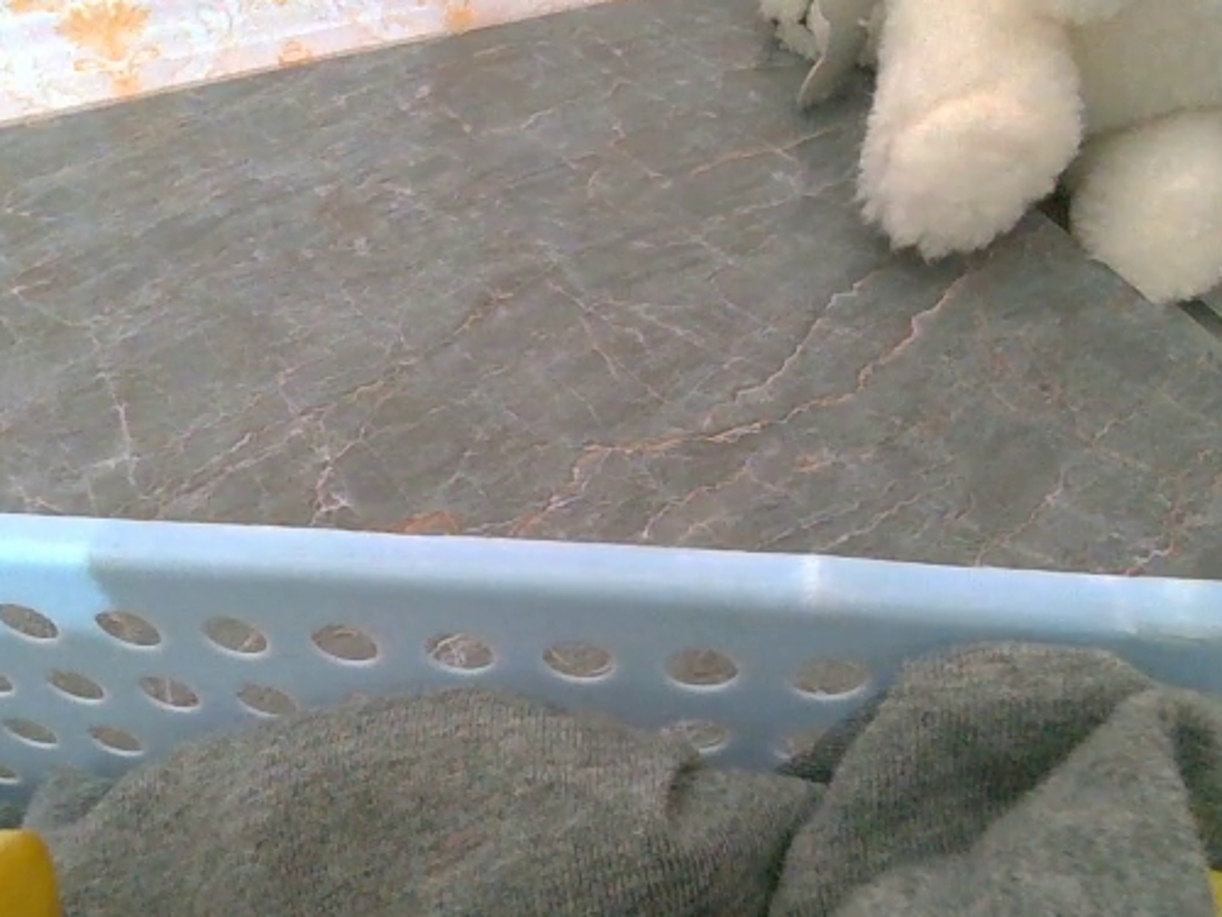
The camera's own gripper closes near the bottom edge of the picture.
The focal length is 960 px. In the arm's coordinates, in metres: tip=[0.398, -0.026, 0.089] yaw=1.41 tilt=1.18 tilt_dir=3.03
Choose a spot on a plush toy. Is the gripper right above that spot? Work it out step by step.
Plush toy: pixel (1105, 72)
Going straight down, the gripper lands at: (541, 898)
Gap right in the image ≈ 0.147 m
Gap up in the image ≈ 0.217 m
Image right, in the arm's axes = (cos(yaw), sin(yaw)) = (cos(1.41), sin(1.41)) = (0.160, 0.987)
Image up, in the arm's axes = (-sin(yaw), cos(yaw)) = (-0.987, 0.160)
Move = gap right × image right + gap up × image up = 0.147 × (0.160, 0.987) + 0.217 × (-0.987, 0.160) = (-0.191, 0.180) m
Goal = tip + move = (0.398, -0.026) + (-0.191, 0.180) = (0.207, 0.154) m
Length of the move = √((-0.191)² + 0.180²) = 0.262 m
Lined up (within 0.02 m)? 0.262 ≥ 0.02, so no
